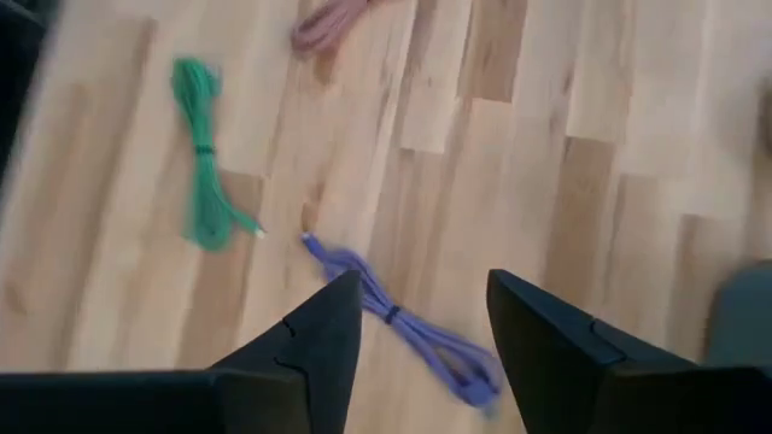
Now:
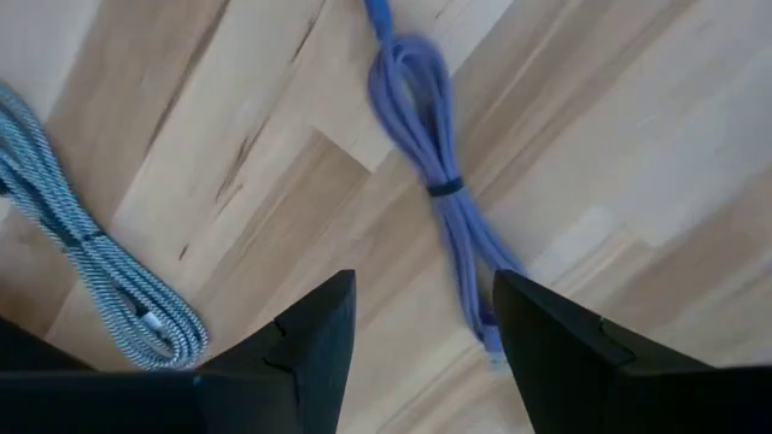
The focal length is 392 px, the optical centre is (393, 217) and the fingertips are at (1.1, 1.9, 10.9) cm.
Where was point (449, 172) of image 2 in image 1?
[387, 305]
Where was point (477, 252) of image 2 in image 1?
[433, 344]
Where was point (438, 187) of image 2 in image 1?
[386, 316]
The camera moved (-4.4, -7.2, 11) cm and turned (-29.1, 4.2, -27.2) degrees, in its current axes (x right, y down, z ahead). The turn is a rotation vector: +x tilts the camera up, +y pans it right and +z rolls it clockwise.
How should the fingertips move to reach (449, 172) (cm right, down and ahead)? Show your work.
Same point in image 1: (387, 305)
Lens distortion: small
With the camera's turn undone = (387, 305) rotated by (29.1, -4.2, 27.2) degrees = (366, 89)
Shift in x = 366 - 449 = -83 px
Pixels from centre = 366 - 393 = -27 px
Depth = (focal length · move right - pixels from centre · move ahead) / shift = (392 · (-4.4) - (-27) · 11) / (-83) = (-1724.8 - (-297)) / (-83) = -1427.8 / (-83) = 17.2 cm
Right of the camera = (x - centre x) · depth / focal length = (449 - 393) · 17.2 / 392 = 2.5 cm
Down from the camera = (y - centre y) · depth / focal length = (172 - 217) · 17.2 / 392 = -2.0 cm
From the fingertips = (right, down, depth) - fingertips = (2.5, -2.0, 17.2) - (1.1, 1.9, 10.9) = (1.4, -3.9, 6.3) cm
Between the fingers? no
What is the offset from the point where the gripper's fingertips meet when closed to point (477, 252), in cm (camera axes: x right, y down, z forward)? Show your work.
Same point in image 1: (433, 344)
Lens distortion: small
With the camera's turn undone = (433, 344) rotated by (29.1, -4.2, 27.2) degrees = (390, 144)
Shift in y = 144 - 252 = -108 px
Pixels from centre = 144 - 217 = -73 px
Depth = (focal length · move down - pixels from centre · move ahead) / shift = (392 · (-7.2) - (-73) · 11) / (-108) = (-2822.4 - (-803)) / (-108) = -2019.4 / (-108) = 18.7 cm
Right of the camera = (x - centre x) · depth / focal length = (477 - 393) · 18.7 / 392 = 4.0 cm
Down from the camera = (y - centre y) · depth / focal length = (252 - 217) · 18.7 / 392 = 1.7 cm
From the fingertips = (right, down, depth) - fingertips = (4.0, 1.7, 18.7) - (1.1, 1.9, 10.9) = (2.9, -0.2, 7.8) cm
Between the fingers? no
